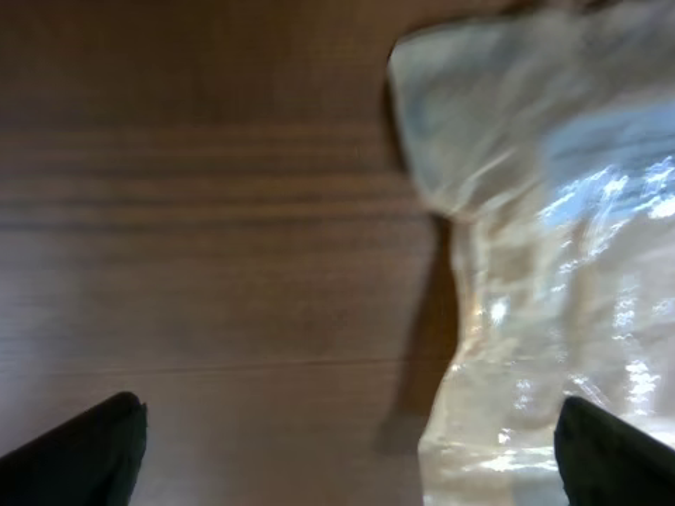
**Question:** Where would the beige crinkled plastic pouch land, bottom or top, once the image is given a quarter-turn counterclockwise?
**Answer:** Top

**Question:** Suppose the gripper grabbed at its current spot and missed the beige crinkled plastic pouch; from the camera's view, was the miss to the left or right of the beige crinkled plastic pouch?
**Answer:** Left

